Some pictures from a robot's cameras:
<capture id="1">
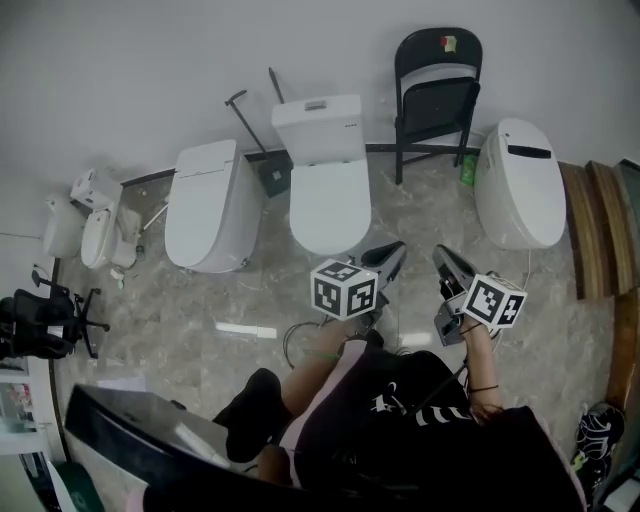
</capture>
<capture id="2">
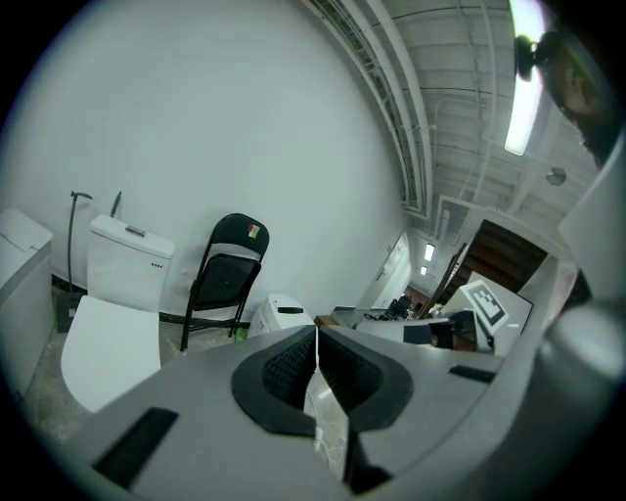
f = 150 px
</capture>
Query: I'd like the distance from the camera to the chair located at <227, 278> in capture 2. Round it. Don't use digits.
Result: Ninety centimetres.
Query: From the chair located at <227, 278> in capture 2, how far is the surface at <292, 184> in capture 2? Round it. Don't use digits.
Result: Eighty-four centimetres.
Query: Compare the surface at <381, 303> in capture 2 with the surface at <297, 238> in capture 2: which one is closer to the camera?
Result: The surface at <297, 238> in capture 2.
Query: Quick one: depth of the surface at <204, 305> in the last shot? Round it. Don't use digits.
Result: Eighty-three centimetres.
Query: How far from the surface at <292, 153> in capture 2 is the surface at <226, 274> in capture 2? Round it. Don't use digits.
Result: Ninety-seven centimetres.
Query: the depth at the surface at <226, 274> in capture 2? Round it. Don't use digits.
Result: Eighty-eight centimetres.
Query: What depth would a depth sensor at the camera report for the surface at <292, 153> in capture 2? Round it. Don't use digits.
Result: Ninety-four centimetres.
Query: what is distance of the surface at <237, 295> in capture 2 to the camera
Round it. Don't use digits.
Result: One hundred eight centimetres.
